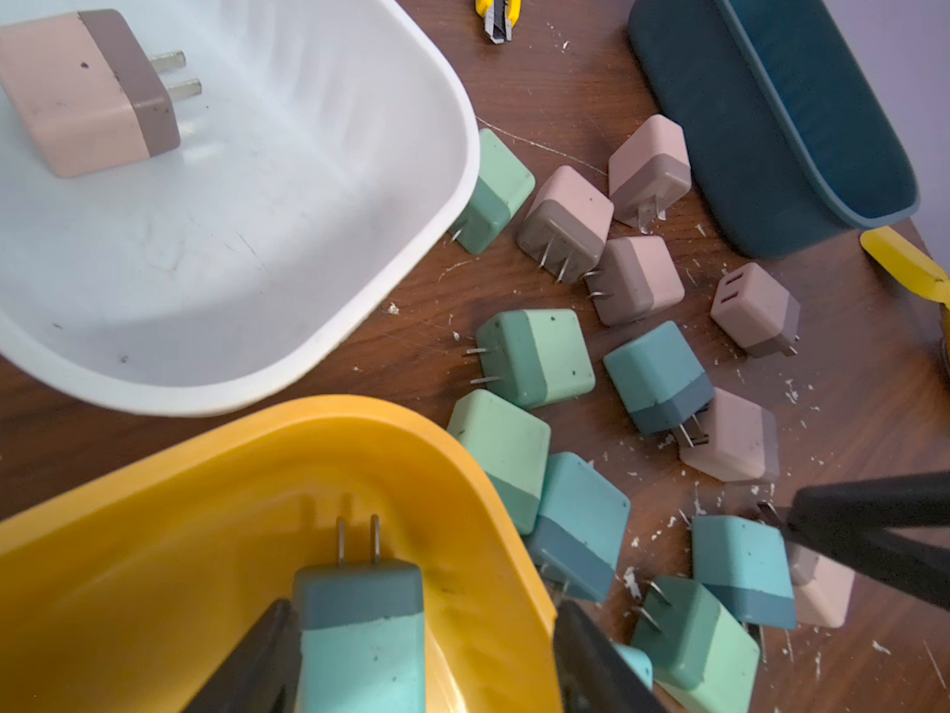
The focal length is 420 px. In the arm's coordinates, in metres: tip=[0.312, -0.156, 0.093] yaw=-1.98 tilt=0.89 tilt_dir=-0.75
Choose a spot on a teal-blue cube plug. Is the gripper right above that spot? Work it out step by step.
Teal-blue cube plug: pixel (361, 638)
Going straight down, the gripper lands at: (366, 589)
Offset right in the picture ≈ -0.001 m
Offset up in the picture ≈ -0.012 m
Picture right, in the arm's axes = (cos(yaw), sin(yaw)) = (cos(-1.98), sin(-1.98)) = (-0.398, -0.917)
Picture up, in the arm's axes = (-sin(yaw), cos(yaw)) = (0.917, -0.398)
Move = offset right × picture right + offset up × picture up = -0.001 × (-0.398, -0.917) + (-0.012) × (0.917, -0.398) = (-0.011, 0.006) m
New position = tip + move = (0.312, -0.156) + (-0.011, 0.006) = (0.301, -0.150) m
Distance to move = √((-0.011)² + 0.006²) = 0.013 m
Lined up (within 0.02 m)? 0.013 < 0.02, so yes
